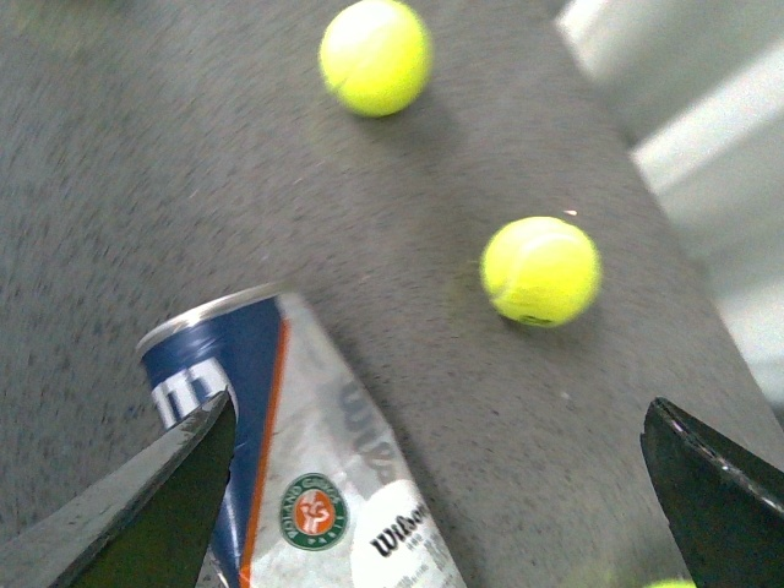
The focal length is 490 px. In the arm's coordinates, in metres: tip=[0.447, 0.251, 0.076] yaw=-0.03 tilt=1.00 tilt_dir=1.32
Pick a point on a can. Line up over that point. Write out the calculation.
Can: pixel (325, 508)
Spot straight below the gripper: (320, 463)
Gap right in the picture ≈ 0.003 m
Gap up in the picture ≈ -0.016 m
Picture right, in the arm's axes = (cos(yaw), sin(yaw)) = (cos(-0.03), sin(-0.03)) = (1.000, -0.030)
Picture up, in the arm's axes = (-sin(yaw), cos(yaw)) = (0.030, 1.000)
Move = gap right × picture right + gap up × picture up = 0.003 × (1.000, -0.030) + (-0.016) × (0.030, 1.000) = (0.003, -0.016) m
Goal = tip + move = (0.447, 0.251) + (0.003, -0.016) = (0.450, 0.235) m
Distance to move = √(0.003² + (-0.016)²) = 0.016 m
Already lined up (within 0.02 m)? 0.016 < 0.02, so yes
